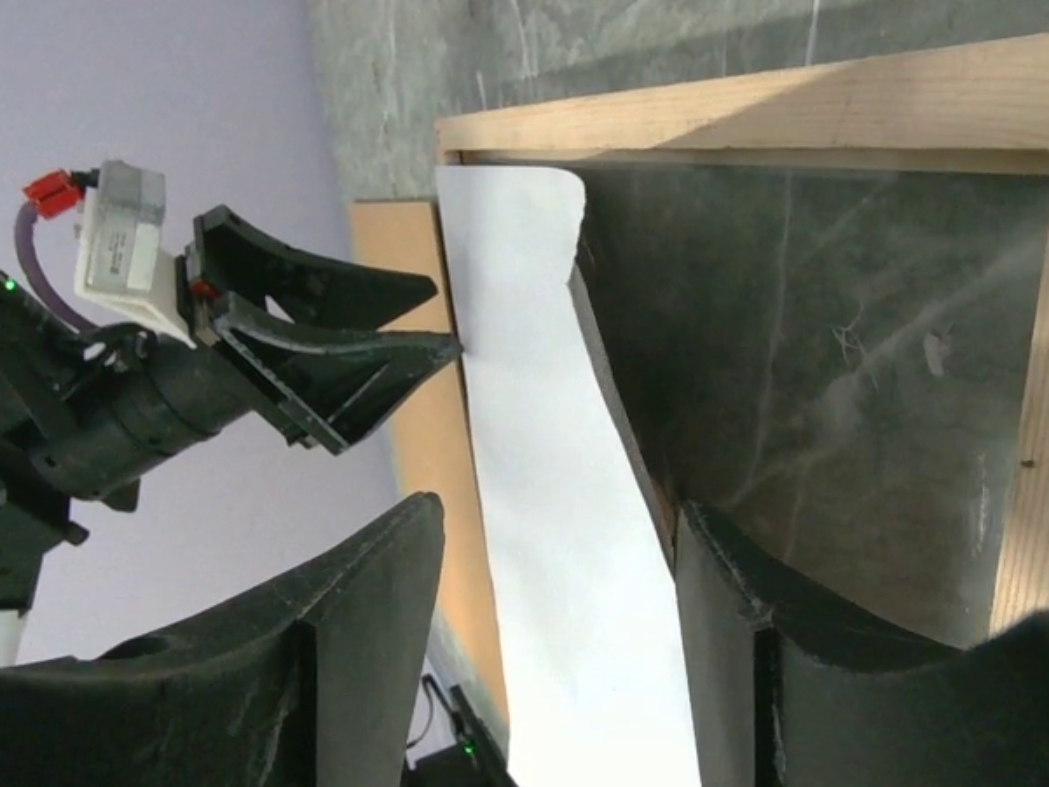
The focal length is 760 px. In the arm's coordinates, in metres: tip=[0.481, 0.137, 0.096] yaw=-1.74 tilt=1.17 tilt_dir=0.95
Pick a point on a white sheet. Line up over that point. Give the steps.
White sheet: pixel (603, 751)
Where the gripper would land: (869, 430)
Error right in the image ≈ -0.126 m
Error up in the image ≈ -0.243 m
Image right, in the arm's axes = (cos(yaw), sin(yaw)) = (cos(-1.74), sin(-1.74)) = (-0.168, -0.986)
Image up, in the arm's axes = (-sin(yaw), cos(yaw)) = (0.986, -0.168)
Move = error right × image right + error up × image up = -0.126 × (-0.168, -0.986) + (-0.243) × (0.986, -0.168) = (-0.218, 0.165) m
Goal = tip + move = (0.481, 0.137) + (-0.218, 0.165) = (0.263, 0.302) m
Distance to move = √((-0.218)² + 0.165²) = 0.273 m
Already lined up (within 0.02 m)? 0.273 ≥ 0.02, so no
